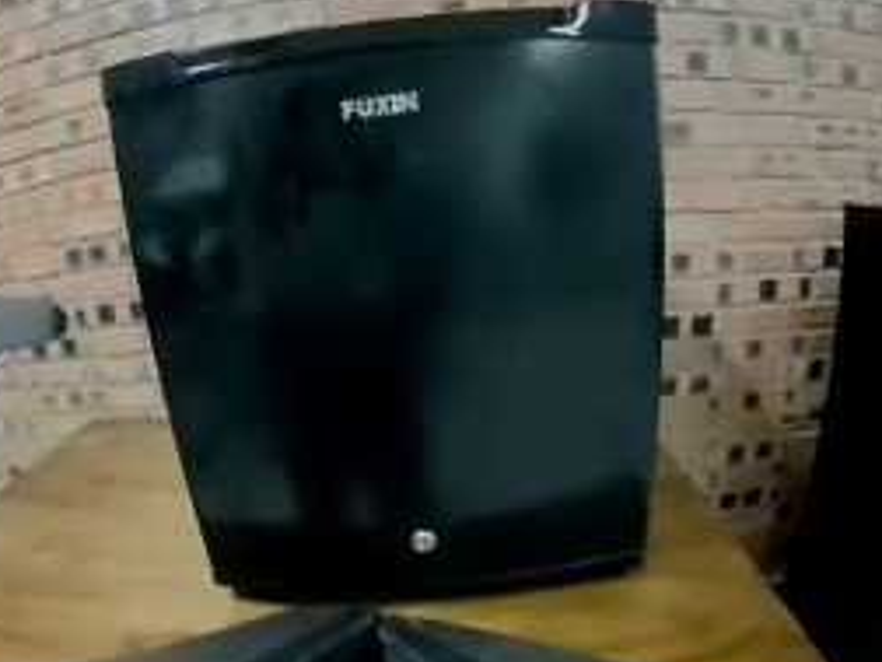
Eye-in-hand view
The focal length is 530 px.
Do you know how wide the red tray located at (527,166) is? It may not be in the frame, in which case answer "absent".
absent

